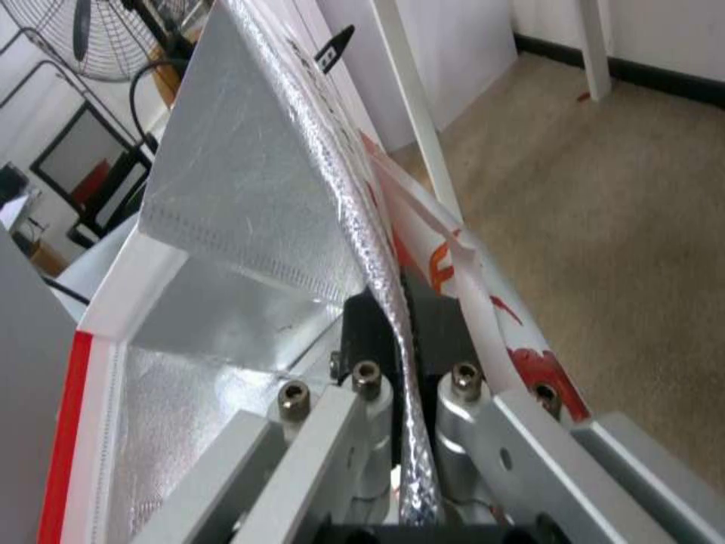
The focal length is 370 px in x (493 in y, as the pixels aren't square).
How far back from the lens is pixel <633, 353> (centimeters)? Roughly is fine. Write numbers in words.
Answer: seventy-two centimetres
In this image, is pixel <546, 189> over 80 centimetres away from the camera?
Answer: yes
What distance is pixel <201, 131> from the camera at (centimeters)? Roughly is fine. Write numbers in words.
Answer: nineteen centimetres
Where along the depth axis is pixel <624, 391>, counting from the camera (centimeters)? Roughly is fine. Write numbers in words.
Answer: sixty-nine centimetres
